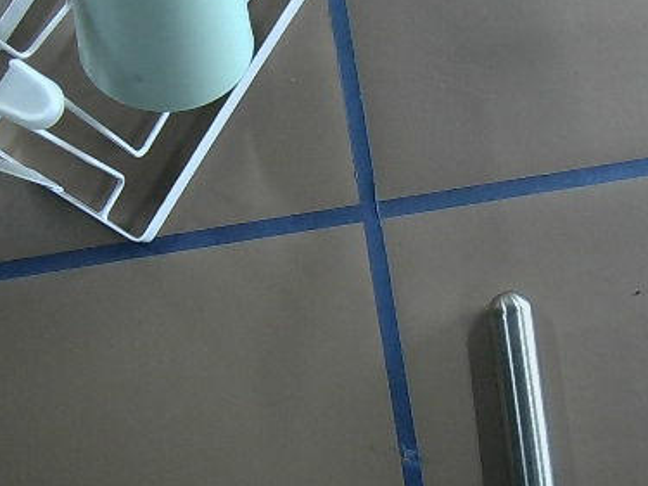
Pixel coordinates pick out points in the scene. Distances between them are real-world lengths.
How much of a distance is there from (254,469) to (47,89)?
0.752 feet

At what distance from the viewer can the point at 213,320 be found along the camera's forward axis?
17.28 inches

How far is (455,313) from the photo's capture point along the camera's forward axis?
0.426 meters

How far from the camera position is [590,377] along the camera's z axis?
1.367 ft

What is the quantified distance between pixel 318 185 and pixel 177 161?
0.078 m

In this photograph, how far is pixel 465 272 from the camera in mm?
428

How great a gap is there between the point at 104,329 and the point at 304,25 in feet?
0.648

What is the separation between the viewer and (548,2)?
1.427 feet

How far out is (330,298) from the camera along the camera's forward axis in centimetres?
43.4

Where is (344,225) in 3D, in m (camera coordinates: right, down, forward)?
(0.011, -0.009, 0.436)

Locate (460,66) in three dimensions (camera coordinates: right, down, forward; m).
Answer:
(0.075, -0.096, 0.437)

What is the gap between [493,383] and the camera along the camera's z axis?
421 millimetres

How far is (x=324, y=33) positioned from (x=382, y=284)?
141mm

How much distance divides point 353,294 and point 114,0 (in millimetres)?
194

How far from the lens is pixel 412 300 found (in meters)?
0.429

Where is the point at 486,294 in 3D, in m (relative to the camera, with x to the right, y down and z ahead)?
(0.087, 0.028, 0.426)

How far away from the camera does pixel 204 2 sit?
0.319 metres
